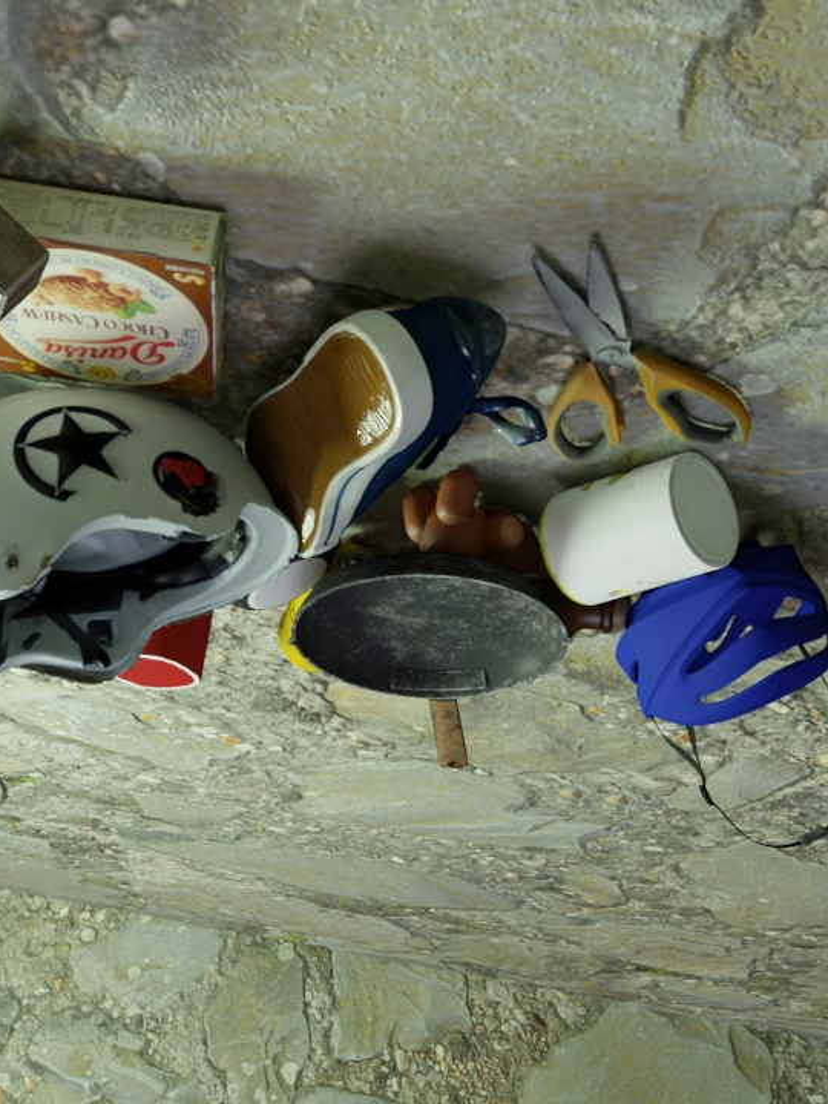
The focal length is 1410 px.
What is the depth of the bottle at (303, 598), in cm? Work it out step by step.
Edge pixels: (348, 543), (298, 668)
Real span parallel to the image plane ~ 11.1 cm
Span in the image = sqrt((348 - 298)**2 + (668 - 543)**2) = 135 px
Depth = focal length * real span / span in the image = 1410 * 11.1 / 135 = 115.9 cm
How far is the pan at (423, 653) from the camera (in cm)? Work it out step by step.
Edge pixels: (278, 631), (568, 642)
Real span parallel to the image plane ~ 22.9 cm
Span in the image = sqrt((568 - 278)**2 + (642 - 631)**2) = 290 px
Depth = focal length * real span / span in the image = 1410 * 22.9 / 290 = 111.3 cm
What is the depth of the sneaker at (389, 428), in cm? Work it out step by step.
Edge pixels: (251, 464), (506, 330)
Real span parallel to the image plane ~ 18.4 cm
Span in the image = sqrt((506 - 251)**2 + (464 - 330)**2) = 288 px
Depth = focal length * real span / span in the image = 1410 * 18.4 / 288 = 90.1 cm
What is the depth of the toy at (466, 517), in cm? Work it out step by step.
Edge pixels: (402, 507), (537, 538)
Real span parallel to the image plane ~ 10.2 cm
Span in the image = sqrt((537 - 402)**2 + (538 - 507)**2) = 139 px
Depth = focal length * real span / span in the image = 1410 * 10.2 / 139 = 103.5 cm
